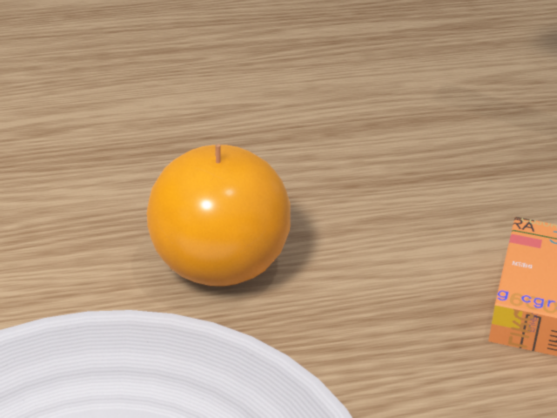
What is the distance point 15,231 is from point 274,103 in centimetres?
19.5

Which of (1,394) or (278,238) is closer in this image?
(1,394)

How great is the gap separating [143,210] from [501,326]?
0.705 feet

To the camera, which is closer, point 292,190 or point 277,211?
point 277,211

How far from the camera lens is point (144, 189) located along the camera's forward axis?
690 mm

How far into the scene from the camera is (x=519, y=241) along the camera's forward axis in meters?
0.617

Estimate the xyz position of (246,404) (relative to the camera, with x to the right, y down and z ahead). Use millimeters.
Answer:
(-15, 90, 547)

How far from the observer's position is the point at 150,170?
704 mm

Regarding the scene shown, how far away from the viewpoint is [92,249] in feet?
2.123

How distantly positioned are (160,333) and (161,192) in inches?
2.83

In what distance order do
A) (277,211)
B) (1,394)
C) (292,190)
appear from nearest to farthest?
(1,394) → (277,211) → (292,190)

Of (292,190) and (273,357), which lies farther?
(292,190)

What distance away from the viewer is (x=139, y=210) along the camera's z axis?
0.675 m

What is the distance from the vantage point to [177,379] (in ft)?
1.835

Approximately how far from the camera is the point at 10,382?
554mm

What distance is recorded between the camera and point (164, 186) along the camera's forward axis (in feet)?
1.957

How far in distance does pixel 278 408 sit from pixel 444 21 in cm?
40.0

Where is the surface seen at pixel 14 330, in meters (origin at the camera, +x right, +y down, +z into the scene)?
(-0.127, 0.059, 0.571)

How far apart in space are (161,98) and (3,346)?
248mm

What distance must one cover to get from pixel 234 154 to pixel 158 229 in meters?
0.054

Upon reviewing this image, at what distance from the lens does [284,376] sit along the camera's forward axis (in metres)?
0.553

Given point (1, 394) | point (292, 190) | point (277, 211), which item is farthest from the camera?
point (292, 190)

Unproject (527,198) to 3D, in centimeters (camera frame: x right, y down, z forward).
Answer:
(14.5, -0.6, 68.9)
